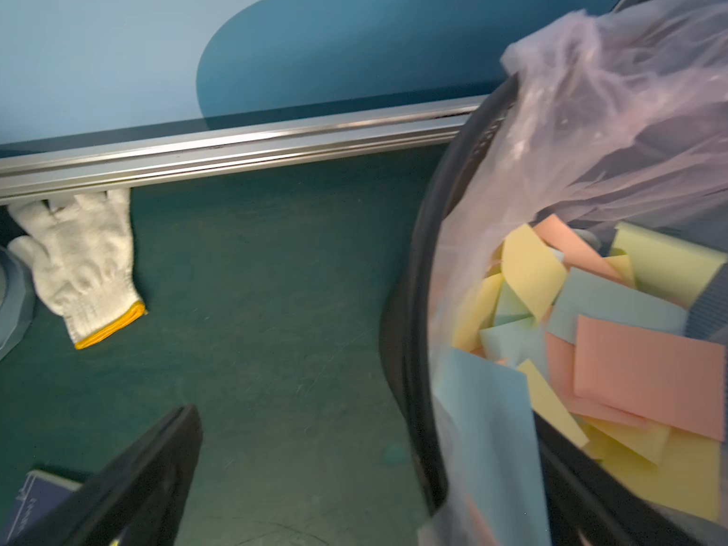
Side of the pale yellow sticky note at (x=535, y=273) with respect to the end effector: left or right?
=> right
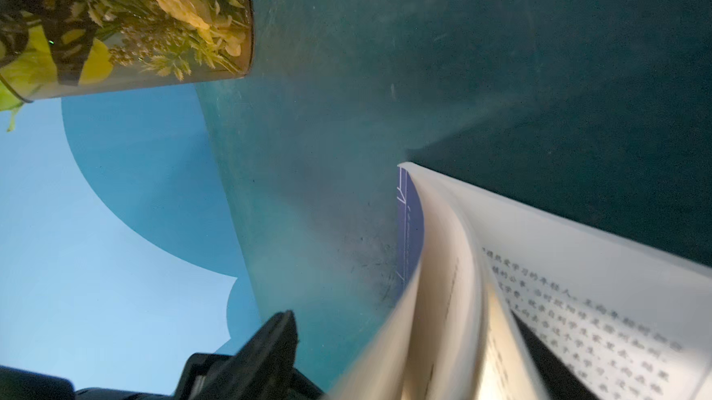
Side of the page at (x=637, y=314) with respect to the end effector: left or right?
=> right
